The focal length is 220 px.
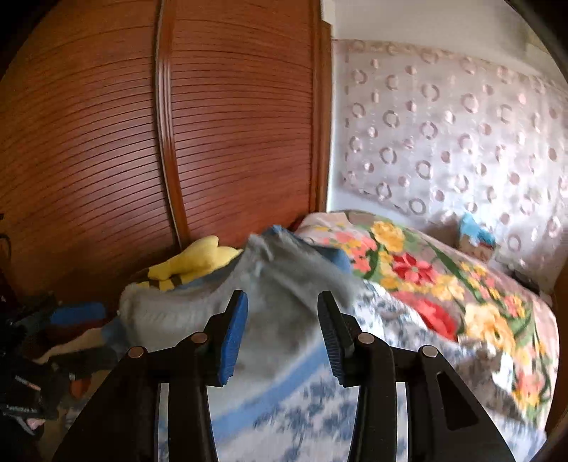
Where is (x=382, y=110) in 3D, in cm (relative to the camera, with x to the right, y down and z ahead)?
(81.8, -109.8, 142.0)

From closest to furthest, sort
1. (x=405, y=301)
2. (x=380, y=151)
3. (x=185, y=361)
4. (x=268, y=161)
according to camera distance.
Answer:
(x=185, y=361)
(x=405, y=301)
(x=268, y=161)
(x=380, y=151)

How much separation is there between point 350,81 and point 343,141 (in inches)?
22.64

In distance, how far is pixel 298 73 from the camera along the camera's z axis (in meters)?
0.772

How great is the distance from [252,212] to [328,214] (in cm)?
38.9

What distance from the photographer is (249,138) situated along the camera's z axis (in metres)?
0.776

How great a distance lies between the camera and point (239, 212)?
0.879 meters

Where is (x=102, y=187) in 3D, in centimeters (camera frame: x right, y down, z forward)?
(-48.4, -16.9, 47.1)

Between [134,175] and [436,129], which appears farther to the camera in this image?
[436,129]

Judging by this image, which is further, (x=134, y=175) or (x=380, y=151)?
(x=380, y=151)

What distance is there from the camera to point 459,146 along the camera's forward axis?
109.9 cm

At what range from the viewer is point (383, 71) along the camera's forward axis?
1232 millimetres

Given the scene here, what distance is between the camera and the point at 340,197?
2.100 m

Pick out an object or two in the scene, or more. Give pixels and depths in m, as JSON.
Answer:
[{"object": "floral quilt", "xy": [444, 284], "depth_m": 0.695}]

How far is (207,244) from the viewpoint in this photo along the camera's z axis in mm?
547

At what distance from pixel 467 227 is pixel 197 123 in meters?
1.706

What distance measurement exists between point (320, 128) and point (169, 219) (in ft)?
2.678

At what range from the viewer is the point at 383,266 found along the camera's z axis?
0.786 metres
